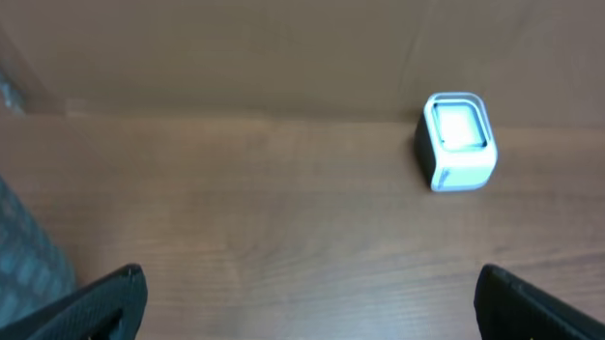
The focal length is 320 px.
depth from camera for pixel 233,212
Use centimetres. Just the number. 43.5
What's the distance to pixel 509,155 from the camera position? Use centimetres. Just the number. 51.7
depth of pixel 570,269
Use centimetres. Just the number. 38.9
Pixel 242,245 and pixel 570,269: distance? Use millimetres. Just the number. 419
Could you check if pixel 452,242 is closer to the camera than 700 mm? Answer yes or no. Yes
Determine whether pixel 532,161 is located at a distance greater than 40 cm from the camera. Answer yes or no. Yes
